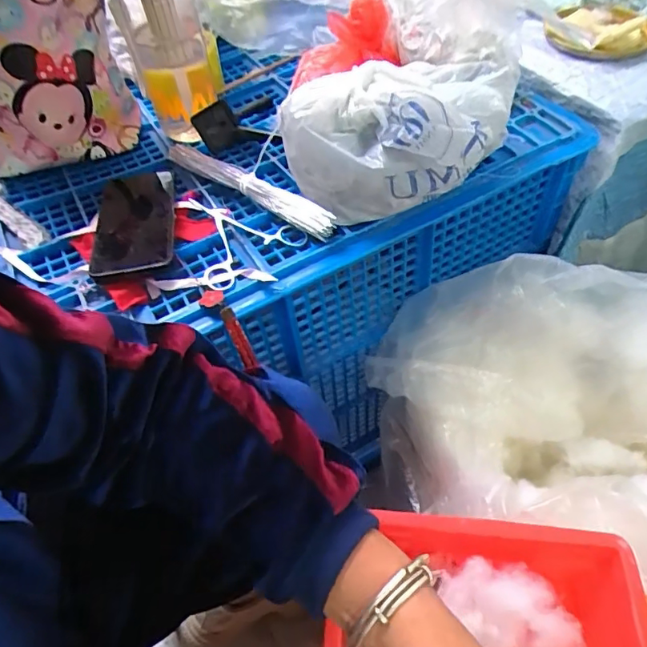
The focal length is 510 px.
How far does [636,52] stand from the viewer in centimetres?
65.5

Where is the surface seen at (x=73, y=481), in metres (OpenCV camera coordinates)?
(-0.152, 0.096, 0.312)

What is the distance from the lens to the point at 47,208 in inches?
22.62

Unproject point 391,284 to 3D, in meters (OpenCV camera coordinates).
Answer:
(0.078, -0.044, 0.588)

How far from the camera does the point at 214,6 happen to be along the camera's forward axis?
0.680m

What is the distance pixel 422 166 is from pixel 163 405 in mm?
317

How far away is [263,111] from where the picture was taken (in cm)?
68.0

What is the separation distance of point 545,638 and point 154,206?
0.667 metres

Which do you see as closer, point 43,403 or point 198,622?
point 43,403

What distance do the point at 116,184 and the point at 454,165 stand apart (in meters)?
0.401

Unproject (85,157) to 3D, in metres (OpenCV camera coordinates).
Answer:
(-0.282, -0.197, 0.607)

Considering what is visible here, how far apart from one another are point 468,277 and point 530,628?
32.0 centimetres

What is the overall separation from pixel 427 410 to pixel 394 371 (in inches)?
2.17

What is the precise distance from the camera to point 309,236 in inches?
20.04

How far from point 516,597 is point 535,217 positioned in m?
0.444

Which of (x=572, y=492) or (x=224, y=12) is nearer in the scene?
(x=572, y=492)

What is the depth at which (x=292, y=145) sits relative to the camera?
499 millimetres

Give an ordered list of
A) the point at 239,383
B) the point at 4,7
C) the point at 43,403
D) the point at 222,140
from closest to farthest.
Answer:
the point at 43,403, the point at 239,383, the point at 4,7, the point at 222,140

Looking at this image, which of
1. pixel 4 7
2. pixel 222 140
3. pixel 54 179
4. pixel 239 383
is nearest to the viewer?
pixel 239 383

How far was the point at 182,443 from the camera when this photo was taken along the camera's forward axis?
12.14 inches

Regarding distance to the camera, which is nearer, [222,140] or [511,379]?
[511,379]

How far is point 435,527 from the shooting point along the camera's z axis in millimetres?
434

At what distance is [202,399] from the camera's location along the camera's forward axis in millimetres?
321
